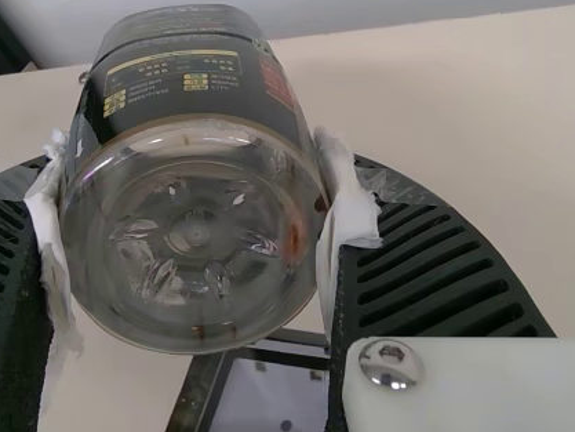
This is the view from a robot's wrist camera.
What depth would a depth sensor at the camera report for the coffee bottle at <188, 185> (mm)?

approximately 103mm

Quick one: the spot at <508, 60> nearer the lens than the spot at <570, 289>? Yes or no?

no

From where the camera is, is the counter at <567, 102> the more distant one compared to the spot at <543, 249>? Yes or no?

yes

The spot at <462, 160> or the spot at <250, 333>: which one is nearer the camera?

the spot at <250, 333>

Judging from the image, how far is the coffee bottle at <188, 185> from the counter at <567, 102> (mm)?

approximately 206mm

